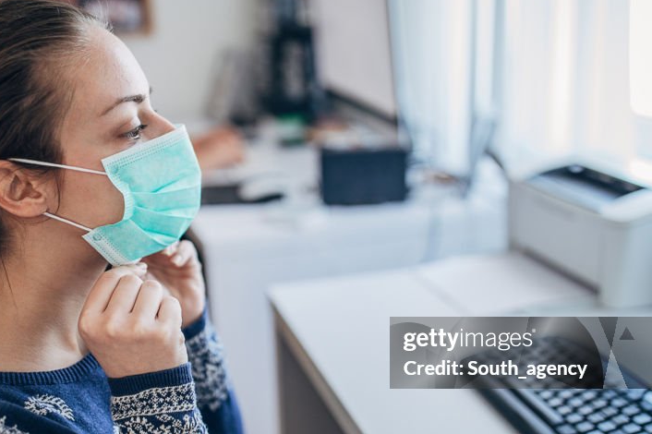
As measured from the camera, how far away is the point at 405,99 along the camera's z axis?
2265 millimetres

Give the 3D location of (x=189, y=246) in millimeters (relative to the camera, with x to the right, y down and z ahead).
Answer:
(-189, 40, 1038)

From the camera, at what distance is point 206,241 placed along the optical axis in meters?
1.50

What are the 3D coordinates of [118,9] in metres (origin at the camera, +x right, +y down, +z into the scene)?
(-0.75, -0.75, 2.73)

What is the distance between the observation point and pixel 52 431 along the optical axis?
2.40ft

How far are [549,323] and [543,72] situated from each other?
2.36ft

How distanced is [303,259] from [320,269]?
0.05 metres

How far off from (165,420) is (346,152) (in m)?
0.98

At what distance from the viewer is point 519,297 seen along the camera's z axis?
122 cm

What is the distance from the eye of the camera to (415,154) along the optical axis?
2.07m

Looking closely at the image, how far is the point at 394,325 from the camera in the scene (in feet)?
3.83

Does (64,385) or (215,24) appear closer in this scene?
(64,385)

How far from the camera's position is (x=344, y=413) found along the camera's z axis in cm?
97

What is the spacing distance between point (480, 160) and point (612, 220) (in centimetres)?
59

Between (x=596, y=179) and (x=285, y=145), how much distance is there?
118 cm

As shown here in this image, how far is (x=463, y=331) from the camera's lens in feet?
3.65

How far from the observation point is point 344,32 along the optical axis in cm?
210

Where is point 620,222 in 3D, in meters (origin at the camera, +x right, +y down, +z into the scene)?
(0.43, 0.01, 1.13)

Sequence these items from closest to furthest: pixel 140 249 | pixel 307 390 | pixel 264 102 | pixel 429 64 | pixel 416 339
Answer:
pixel 140 249 → pixel 416 339 → pixel 307 390 → pixel 429 64 → pixel 264 102

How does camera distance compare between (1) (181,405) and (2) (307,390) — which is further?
(2) (307,390)

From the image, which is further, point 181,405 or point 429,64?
point 429,64

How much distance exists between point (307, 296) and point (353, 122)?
1.31m

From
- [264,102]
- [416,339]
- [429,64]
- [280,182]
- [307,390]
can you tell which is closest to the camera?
[416,339]
